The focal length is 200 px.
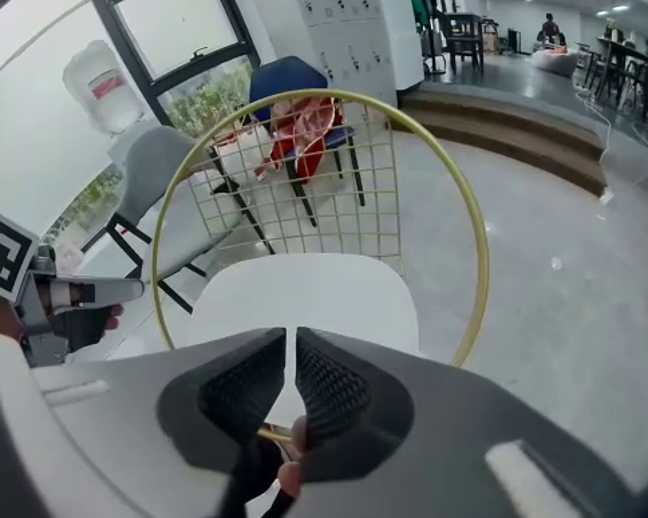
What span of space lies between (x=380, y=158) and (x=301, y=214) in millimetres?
734

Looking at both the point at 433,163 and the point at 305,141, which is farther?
the point at 433,163

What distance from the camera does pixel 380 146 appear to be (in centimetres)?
143.9

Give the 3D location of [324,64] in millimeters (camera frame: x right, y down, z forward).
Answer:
(48, -1194, 932)

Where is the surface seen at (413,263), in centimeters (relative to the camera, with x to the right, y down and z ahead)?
(37.4, 2.2, 83.7)

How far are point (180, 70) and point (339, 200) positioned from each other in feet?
4.951

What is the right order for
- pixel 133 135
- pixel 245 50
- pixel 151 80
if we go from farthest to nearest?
pixel 245 50
pixel 151 80
pixel 133 135

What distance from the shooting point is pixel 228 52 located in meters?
0.981

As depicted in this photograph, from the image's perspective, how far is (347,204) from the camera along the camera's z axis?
3.754 feet

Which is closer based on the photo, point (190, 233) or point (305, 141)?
point (190, 233)

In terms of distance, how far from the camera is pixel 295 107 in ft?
2.648

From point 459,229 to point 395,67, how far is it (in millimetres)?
1552

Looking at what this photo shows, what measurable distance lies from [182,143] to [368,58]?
146.5 centimetres

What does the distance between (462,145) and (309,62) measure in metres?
1.211

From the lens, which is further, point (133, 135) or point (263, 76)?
point (263, 76)

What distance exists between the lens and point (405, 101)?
1.544 metres

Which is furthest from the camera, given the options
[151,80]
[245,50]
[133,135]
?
[245,50]

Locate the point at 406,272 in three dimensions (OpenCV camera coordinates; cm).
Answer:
(33.8, 5.8, 82.3)

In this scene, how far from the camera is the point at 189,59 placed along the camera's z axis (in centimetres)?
84.8

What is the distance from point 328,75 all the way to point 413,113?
91.4 cm

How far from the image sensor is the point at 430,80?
153.3 cm

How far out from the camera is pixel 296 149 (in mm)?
791

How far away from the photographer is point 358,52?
3.309 feet
